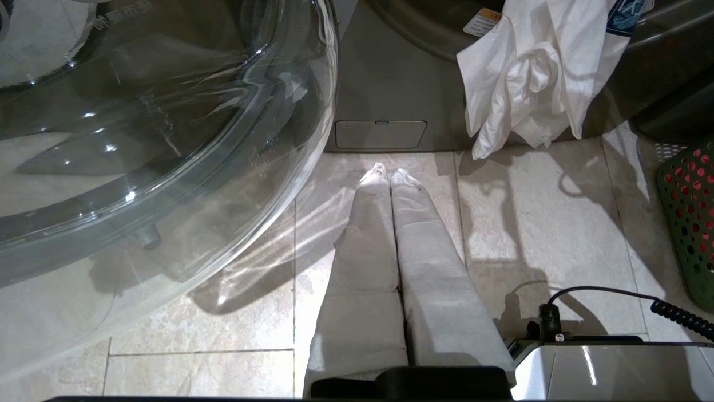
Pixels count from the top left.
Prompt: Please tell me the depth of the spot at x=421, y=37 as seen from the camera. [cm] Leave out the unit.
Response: 45.9

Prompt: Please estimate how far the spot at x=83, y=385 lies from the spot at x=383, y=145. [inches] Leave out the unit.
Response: 27.8

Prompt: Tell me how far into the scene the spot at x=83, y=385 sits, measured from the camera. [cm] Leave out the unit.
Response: 64.3

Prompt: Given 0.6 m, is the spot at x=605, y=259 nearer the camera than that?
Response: Nope.

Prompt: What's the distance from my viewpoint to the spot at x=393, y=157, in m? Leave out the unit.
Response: 0.786

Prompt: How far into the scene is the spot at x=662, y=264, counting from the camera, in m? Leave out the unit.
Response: 0.729

